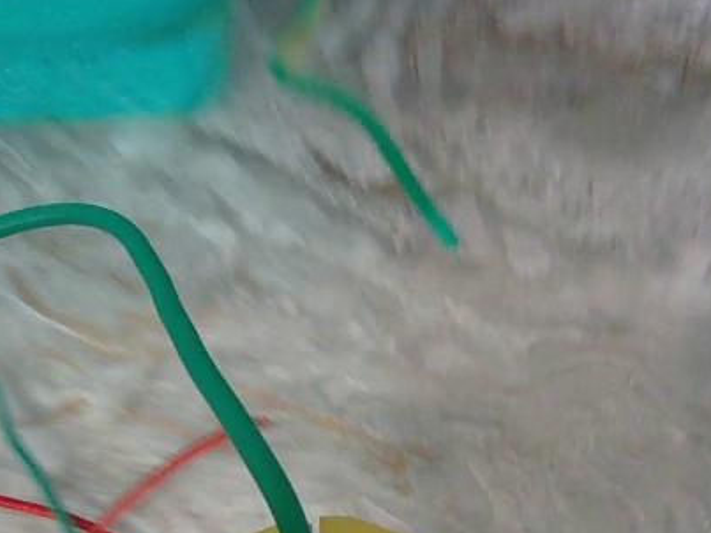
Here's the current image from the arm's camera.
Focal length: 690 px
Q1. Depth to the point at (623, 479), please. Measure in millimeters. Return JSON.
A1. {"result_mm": 187}

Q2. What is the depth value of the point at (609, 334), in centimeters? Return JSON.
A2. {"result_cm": 20}

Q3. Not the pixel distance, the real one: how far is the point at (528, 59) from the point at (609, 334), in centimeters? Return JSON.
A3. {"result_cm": 9}

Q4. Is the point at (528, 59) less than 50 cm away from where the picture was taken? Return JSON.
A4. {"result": true}

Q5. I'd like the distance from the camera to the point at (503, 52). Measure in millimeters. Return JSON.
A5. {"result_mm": 221}

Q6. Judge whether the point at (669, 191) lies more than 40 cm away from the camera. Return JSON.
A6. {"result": false}

